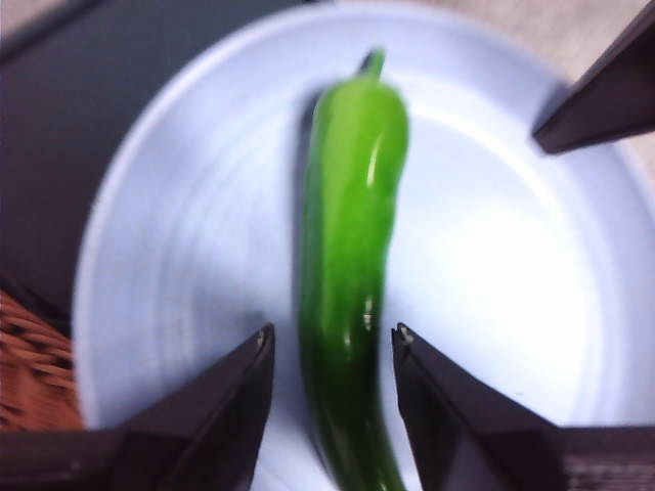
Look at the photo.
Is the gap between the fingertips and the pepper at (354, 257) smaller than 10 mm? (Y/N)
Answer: N
